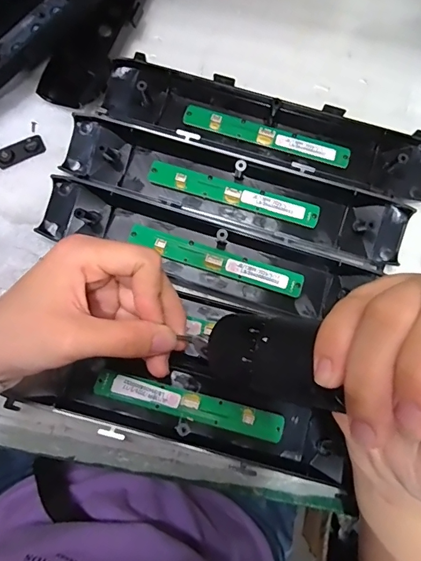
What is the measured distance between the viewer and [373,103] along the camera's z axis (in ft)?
1.199

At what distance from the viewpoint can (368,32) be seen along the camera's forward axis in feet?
1.241

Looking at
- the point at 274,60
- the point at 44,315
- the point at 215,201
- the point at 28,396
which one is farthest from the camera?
the point at 274,60

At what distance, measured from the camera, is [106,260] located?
23.4 centimetres

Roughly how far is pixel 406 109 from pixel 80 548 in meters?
0.432

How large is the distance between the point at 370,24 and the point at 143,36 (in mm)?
206

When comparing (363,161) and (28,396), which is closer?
(28,396)

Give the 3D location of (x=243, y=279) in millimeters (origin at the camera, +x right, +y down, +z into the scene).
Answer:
(25, -1, 326)

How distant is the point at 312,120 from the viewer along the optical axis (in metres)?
0.346

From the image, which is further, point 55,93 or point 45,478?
point 45,478

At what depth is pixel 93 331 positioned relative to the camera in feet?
0.737

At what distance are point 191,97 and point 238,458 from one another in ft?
0.960

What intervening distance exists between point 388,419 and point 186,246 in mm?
223

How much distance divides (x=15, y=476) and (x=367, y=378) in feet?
1.607

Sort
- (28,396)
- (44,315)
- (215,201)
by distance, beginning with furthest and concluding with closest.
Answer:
(215,201)
(28,396)
(44,315)

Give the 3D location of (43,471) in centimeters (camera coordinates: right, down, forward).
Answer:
(-16.4, 18.8, 42.2)

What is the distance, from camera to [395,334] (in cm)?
13.1

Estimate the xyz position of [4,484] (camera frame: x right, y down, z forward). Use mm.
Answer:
(-237, 235, 495)

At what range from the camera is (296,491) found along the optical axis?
317 mm

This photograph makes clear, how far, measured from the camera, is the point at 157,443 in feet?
1.042

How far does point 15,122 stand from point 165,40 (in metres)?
0.148

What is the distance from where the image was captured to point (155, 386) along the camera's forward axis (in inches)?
12.17

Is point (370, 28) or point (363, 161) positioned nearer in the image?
point (363, 161)
